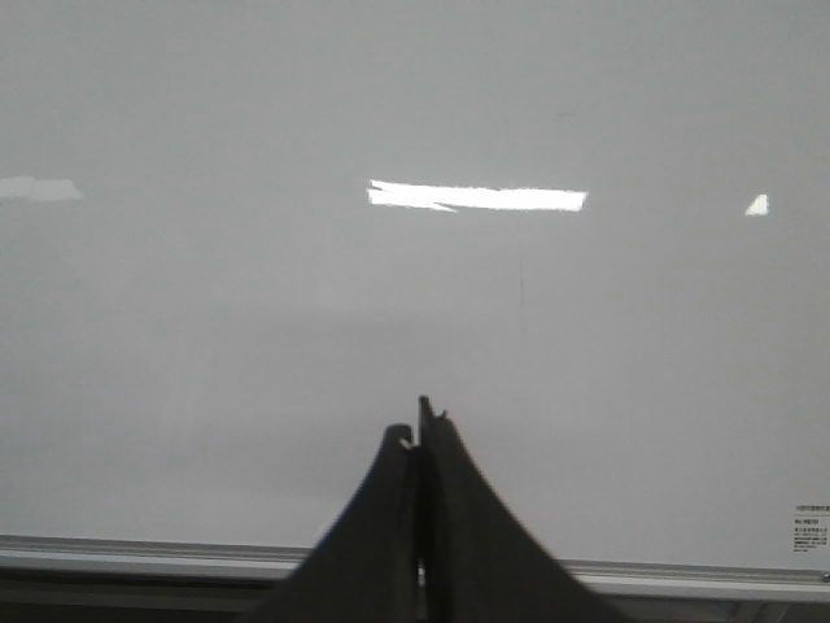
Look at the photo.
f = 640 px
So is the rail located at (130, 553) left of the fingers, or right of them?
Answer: In the photo, the rail located at (130, 553) is found to the left of the gripper.
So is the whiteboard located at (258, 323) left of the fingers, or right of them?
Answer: In the photo, the whiteboard located at (258, 323) is found to the left of the gripper.
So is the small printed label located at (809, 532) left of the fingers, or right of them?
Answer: In the photo, the small printed label located at (809, 532) is found to the right of the gripper.
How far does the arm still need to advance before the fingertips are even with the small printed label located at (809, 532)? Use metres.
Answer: The small printed label located at (809, 532) lies ahead of the gripper tips, along the gripper axis, by 0.210 m.
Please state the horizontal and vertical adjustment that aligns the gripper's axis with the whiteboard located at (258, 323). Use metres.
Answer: To line the gripper up with the whiteboard located at (258, 323) in its own frame, it should move 0.092 m left and 0.073 m down.
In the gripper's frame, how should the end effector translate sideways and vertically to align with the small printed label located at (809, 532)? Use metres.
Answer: The alignment correction needed for the small printed label located at (809, 532) in the end effector's frame is 0.230 m right and 0.192 m down.
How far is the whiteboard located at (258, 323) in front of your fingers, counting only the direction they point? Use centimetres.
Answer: The axial distance from the jaws to the whiteboard located at (258, 323) is 24.0 cm.
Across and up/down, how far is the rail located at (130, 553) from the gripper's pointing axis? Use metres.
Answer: To center the rail located at (130, 553) on the tool axis, the gripper moves 0.165 m left and 0.196 m down.
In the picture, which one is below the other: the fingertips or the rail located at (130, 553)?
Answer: In the picture, the rail located at (130, 553) is below the fingertips.
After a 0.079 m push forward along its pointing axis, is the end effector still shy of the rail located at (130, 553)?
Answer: yes
